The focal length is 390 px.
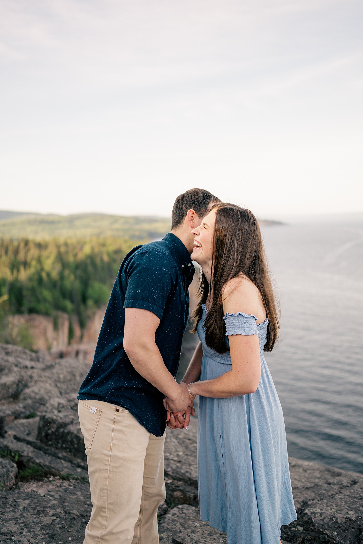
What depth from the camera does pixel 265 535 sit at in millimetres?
2301

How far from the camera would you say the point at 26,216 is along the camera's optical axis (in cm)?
7712

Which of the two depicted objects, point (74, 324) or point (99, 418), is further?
point (74, 324)

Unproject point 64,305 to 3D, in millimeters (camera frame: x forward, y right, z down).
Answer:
(32844, -9758, 2781)

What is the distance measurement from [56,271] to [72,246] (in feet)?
37.0

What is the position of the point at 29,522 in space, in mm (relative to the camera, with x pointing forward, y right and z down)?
(3248, -1255, 2075)

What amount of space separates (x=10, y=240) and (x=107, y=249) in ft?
51.3

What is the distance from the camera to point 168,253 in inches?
94.9

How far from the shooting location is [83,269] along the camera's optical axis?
40125mm

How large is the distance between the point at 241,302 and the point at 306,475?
3.42 metres

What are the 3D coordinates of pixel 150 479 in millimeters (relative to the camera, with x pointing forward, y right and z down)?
(2812, -224, 1487)

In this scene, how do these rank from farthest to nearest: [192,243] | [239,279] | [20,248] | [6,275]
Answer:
[20,248] > [6,275] > [192,243] > [239,279]

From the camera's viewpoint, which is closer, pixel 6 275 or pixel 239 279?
pixel 239 279

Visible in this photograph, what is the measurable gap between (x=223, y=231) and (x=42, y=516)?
116 inches

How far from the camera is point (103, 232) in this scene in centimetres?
7794

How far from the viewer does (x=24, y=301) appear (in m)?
29.7

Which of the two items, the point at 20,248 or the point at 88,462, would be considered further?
the point at 20,248

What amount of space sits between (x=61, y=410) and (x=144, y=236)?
74178 millimetres

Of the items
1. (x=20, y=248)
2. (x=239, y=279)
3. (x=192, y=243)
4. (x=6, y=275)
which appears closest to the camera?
(x=239, y=279)

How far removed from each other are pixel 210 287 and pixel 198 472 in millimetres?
1254

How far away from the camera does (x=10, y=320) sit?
2730 cm

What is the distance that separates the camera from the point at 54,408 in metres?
4.83

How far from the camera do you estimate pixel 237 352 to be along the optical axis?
216 centimetres
